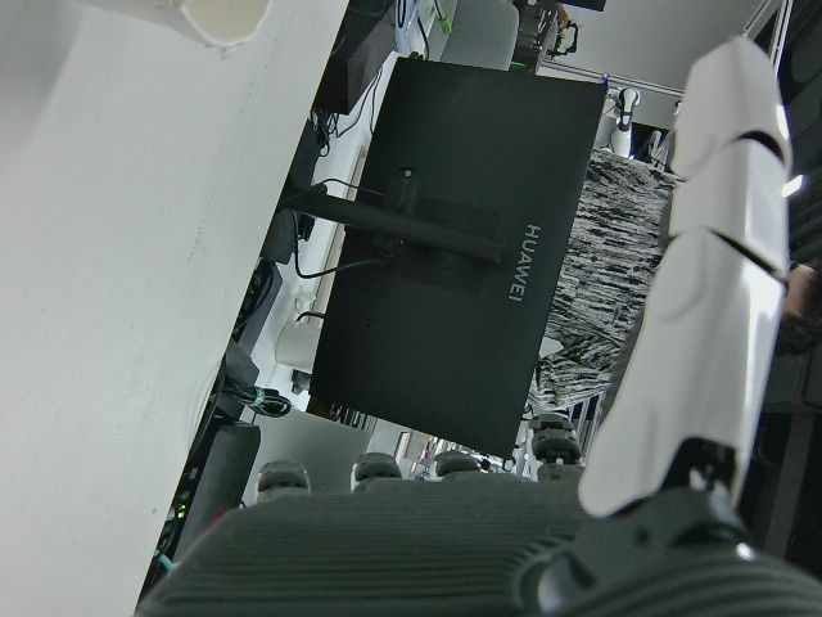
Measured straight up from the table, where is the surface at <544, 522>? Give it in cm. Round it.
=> 30 cm.
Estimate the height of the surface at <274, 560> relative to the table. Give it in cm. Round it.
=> 26 cm.
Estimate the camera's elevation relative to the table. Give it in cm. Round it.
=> 28 cm.
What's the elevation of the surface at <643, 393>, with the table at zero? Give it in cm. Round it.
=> 30 cm.
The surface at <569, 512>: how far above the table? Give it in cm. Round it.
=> 30 cm.
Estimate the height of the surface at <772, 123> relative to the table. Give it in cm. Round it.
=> 31 cm.
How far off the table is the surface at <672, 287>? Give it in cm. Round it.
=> 30 cm.
